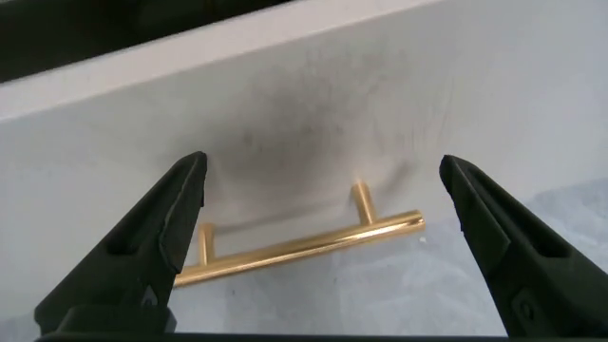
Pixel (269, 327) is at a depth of twenty-three inches.
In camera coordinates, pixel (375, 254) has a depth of twenty-four inches.
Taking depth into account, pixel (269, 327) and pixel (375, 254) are ten inches apart.
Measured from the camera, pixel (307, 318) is twenty-three inches away.
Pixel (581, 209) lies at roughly twenty-four inches from the camera.
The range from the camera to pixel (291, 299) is twenty-four inches.
